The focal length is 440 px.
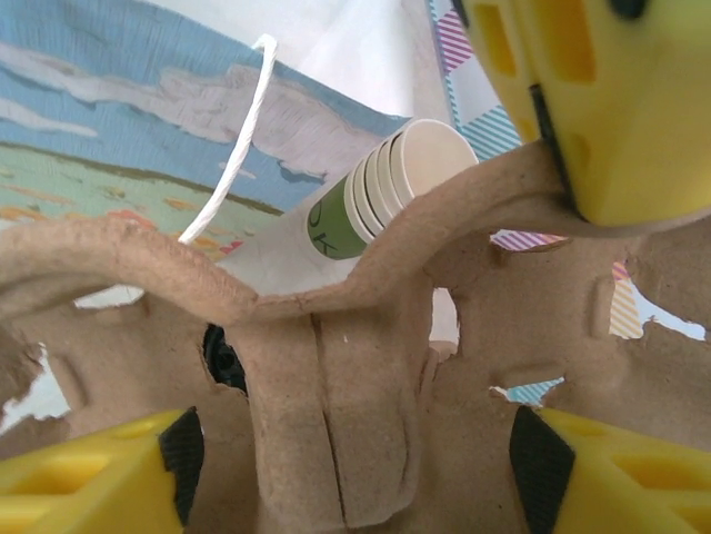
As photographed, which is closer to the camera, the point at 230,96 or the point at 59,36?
the point at 59,36

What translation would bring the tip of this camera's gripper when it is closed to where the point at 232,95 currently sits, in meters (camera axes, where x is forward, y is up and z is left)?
(0.081, 0.104, 0.048)

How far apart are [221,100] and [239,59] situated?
2.9 cm

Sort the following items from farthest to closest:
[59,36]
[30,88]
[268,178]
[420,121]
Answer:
[420,121]
[268,178]
[30,88]
[59,36]

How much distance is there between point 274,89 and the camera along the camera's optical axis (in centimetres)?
16.9

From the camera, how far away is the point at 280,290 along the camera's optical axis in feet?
1.39

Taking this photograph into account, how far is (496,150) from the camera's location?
60.5cm

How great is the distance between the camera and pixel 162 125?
0.640ft

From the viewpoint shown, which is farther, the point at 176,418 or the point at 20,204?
the point at 20,204

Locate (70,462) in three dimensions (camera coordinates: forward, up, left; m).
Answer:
(0.070, -0.032, 0.046)

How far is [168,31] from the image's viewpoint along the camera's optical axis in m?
0.14

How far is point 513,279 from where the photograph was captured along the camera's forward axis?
10.6cm

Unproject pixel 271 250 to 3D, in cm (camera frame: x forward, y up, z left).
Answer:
(42.7, 1.7, 7.7)

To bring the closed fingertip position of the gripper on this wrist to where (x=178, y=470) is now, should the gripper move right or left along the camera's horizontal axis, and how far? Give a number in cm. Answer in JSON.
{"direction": "left", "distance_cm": 3.4}

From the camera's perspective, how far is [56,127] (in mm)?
197

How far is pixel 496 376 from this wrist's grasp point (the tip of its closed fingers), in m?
0.04

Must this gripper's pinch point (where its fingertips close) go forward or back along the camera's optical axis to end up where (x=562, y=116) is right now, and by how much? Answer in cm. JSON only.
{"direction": "back", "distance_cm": 4.3}

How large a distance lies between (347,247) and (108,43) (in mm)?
273

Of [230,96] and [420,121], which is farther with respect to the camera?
[420,121]

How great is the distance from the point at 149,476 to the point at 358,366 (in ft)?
0.13

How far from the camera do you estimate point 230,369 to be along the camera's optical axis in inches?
13.24

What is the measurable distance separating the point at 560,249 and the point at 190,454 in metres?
0.09

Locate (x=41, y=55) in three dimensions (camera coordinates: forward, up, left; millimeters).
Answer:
(150, 74, 107)

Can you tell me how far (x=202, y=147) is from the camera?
0.21 metres

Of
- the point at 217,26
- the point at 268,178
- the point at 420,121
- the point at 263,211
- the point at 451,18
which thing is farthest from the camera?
the point at 451,18

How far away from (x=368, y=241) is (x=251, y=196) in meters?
0.13

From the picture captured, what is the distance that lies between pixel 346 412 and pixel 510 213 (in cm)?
4.7
